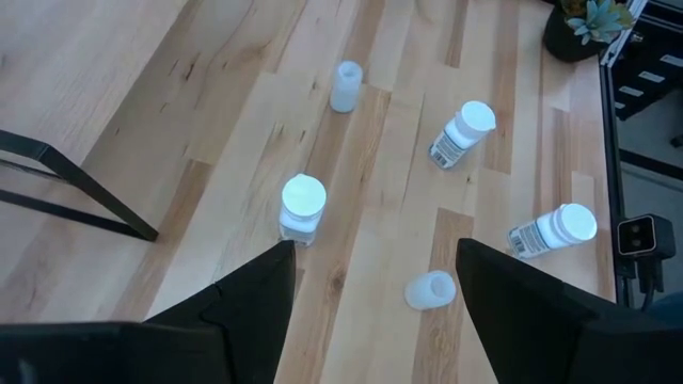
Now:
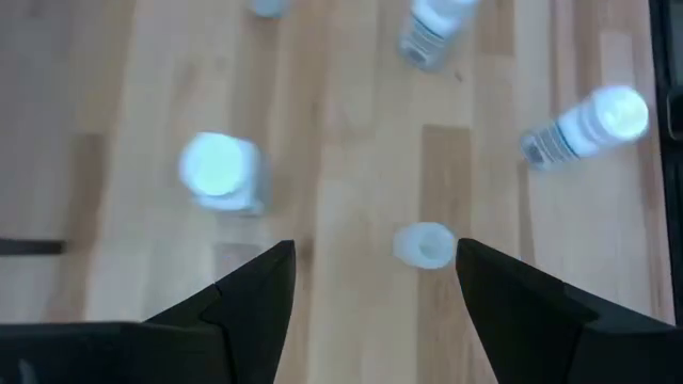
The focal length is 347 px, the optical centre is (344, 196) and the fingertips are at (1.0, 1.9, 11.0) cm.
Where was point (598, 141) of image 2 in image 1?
[563, 238]
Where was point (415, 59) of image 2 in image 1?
[440, 161]
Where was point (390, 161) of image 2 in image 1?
[411, 228]
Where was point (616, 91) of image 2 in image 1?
[576, 206]
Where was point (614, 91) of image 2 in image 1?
[574, 206]
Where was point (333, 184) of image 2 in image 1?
[367, 235]
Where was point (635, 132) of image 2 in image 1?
[588, 237]
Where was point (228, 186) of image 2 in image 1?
[311, 211]
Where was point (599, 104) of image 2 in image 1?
[564, 212]
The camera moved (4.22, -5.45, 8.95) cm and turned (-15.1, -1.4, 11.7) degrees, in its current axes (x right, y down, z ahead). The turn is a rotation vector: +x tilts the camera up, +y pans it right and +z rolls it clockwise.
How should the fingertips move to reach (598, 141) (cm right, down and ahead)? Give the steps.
Same point in image 1: (563, 238)
Lens distortion: small
Corrected for the turn = (563, 238) rotated by (15.1, 1.4, -11.7) degrees = (574, 98)
Parallax in y = 98 - 141 = -43 px
Pixels from centre = 98 - 196 = -98 px
Depth = (focal length * move down - pixels from centre * move ahead) / parallax = (347 * (-5.45) - (-98) * 8.95) / (-43) = (-1891.15 - (-877.1)) / (-43) = -1014.05 / (-43) = 23.6 cm
Right of the camera ≈ 17.5 cm
Down from the camera ≈ -3.8 cm
Offset = (right, down, depth) - fingertips = (17.5, -3.8, 23.6) - (1.0, 1.9, 11.0) = (16.5, -5.7, 12.6) cm
Between the fingers? no
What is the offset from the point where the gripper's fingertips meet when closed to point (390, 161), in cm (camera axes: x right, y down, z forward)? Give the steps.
Same point in image 1: (411, 228)
Lens distortion: small
Corrected for the turn = (411, 228) rotated by (15.1, 1.4, -11.7) degrees = (417, 121)
Parallax in y = 121 - 161 = -40 px
Pixels from centre = 121 - 196 = -75 px
Depth = (focal length * move down - pixels from centre * move ahead) / parallax = (347 * (-5.45) - (-75) * 8.95) / (-40) = (-1891.15 - (-671.25)) / (-40) = -1219.9 / (-40) = 30.5 cm
Right of the camera = (x - centre x) * depth / focal length = (390 - 344) * 30.5 / 347 = 4.0 cm
Down from the camera = (y - centre y) * depth / focal length = (161 - 196) * 30.5 / 347 = -3.1 cm
Offset = (right, down, depth) - fingertips = (4.0, -3.1, 30.5) - (1.0, 1.9, 11.0) = (3.0, -5.0, 19.5) cm
Between the fingers? no
